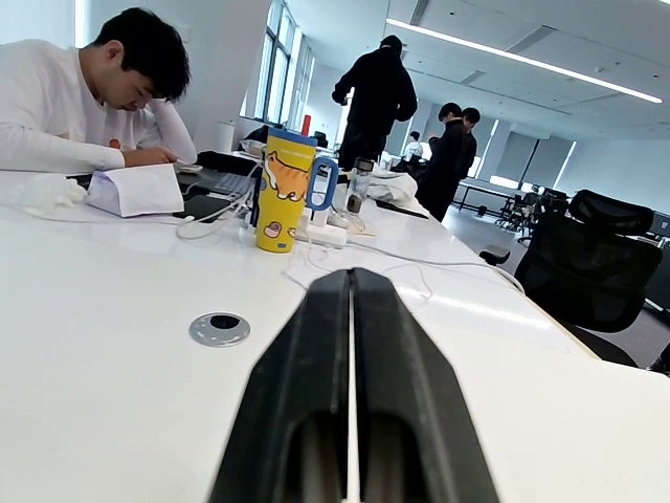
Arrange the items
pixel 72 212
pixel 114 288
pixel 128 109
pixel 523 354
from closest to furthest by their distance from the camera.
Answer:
pixel 114 288
pixel 523 354
pixel 72 212
pixel 128 109

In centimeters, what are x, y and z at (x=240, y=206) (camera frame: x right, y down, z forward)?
(-25.3, -14.7, 79.4)

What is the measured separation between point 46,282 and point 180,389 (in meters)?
0.22

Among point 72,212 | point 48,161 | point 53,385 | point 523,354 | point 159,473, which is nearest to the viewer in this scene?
point 159,473

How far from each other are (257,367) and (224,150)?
154.4 cm

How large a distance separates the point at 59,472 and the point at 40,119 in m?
0.88

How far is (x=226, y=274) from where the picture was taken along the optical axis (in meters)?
0.45

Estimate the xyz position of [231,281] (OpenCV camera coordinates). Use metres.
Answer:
(-0.149, 0.021, 0.432)

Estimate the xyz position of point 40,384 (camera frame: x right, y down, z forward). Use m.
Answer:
(-0.211, 0.083, 0.221)

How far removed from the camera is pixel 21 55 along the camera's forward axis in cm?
70.4

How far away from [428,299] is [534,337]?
0.17m

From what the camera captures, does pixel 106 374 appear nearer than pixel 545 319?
Yes

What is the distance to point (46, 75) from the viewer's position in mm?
738

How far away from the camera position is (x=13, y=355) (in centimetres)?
23.7

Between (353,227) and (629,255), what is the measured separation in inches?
45.34

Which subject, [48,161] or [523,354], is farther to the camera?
[48,161]

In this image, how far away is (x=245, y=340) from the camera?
1.045 ft

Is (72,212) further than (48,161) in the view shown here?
No

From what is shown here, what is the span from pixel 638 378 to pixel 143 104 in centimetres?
126.1

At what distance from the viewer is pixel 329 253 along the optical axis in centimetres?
64.0

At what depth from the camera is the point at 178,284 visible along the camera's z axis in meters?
0.39

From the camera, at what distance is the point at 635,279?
1189mm

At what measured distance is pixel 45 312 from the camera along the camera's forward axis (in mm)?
289
